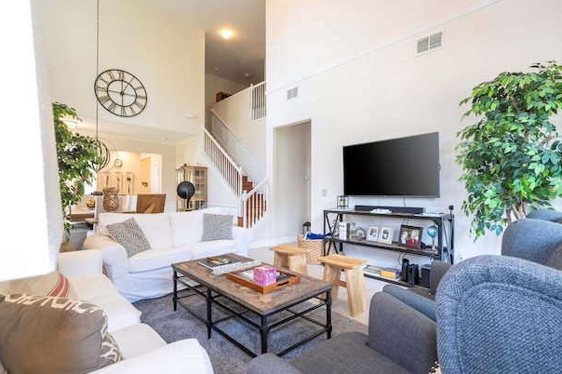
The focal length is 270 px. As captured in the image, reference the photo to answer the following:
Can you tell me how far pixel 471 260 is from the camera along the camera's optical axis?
0.54m

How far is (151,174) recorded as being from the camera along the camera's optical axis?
9.00 metres

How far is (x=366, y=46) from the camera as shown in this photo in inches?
160

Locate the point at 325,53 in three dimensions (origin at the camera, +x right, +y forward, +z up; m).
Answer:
(0.75, 4.65, 2.26)

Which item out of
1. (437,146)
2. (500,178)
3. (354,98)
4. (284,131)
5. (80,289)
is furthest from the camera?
(284,131)

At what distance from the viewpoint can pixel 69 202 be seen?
2763 millimetres

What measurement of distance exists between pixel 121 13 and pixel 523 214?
25.5 ft

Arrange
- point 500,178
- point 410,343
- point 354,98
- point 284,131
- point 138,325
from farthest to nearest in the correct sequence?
1. point 284,131
2. point 354,98
3. point 500,178
4. point 138,325
5. point 410,343

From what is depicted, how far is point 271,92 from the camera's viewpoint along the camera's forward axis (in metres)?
5.69

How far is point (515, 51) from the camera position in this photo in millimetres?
2857

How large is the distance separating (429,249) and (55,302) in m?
3.34

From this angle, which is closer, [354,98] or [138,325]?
[138,325]

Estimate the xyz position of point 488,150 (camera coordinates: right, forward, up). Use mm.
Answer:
(1753, 2325, 311)

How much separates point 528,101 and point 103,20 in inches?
286

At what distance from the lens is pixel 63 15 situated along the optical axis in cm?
525

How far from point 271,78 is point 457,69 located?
350 cm

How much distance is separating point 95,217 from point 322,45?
4745 millimetres

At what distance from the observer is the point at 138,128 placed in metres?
6.48

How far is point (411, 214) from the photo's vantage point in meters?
3.22

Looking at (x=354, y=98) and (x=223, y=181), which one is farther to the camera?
(x=223, y=181)

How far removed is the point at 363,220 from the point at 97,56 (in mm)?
6131

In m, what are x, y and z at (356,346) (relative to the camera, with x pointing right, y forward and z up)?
(0.37, 1.33, -0.78)

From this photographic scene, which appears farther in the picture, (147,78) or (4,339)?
(147,78)
